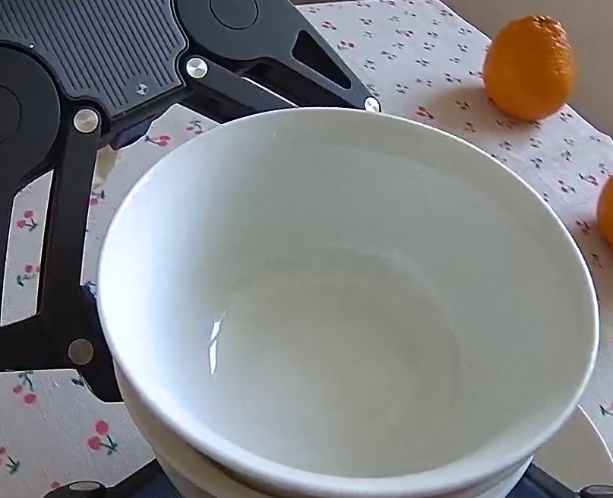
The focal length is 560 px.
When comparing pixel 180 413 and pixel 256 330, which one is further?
pixel 256 330

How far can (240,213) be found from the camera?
0.456 feet

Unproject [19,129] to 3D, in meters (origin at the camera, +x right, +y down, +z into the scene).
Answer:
(-0.077, -0.034, 0.136)

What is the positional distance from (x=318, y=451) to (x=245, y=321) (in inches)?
1.46

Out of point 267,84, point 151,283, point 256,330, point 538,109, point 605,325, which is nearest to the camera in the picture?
point 151,283

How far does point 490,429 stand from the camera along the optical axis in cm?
10.7

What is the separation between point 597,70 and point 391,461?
1.152 meters

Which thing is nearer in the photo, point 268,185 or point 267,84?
point 268,185

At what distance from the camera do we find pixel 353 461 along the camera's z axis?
0.387ft

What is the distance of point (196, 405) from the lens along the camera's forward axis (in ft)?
0.382

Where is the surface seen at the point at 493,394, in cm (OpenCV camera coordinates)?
(4.1, 3.1, 11.6)

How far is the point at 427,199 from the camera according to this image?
144 millimetres

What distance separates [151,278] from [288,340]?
0.128 ft

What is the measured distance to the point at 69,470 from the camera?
22.5 cm

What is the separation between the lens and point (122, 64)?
0.154 metres

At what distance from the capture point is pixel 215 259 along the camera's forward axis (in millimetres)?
136

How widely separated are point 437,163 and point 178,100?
0.079 metres

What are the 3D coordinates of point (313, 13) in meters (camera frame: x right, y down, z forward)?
(0.004, -0.240, 0.541)

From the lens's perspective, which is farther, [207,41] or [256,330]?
[207,41]

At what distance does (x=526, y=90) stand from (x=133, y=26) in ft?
1.208

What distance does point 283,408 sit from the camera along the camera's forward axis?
0.127 meters

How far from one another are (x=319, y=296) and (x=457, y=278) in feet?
0.116

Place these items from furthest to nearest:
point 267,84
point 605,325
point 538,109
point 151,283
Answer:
point 538,109 > point 605,325 > point 267,84 > point 151,283
